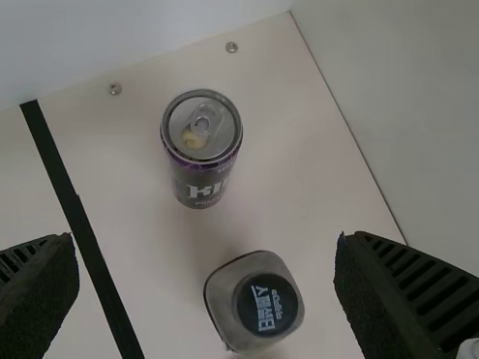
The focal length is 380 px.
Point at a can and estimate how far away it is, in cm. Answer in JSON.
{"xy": [201, 122], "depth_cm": 25.7}
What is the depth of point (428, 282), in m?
0.085
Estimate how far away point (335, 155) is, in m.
0.427
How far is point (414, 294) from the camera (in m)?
0.084
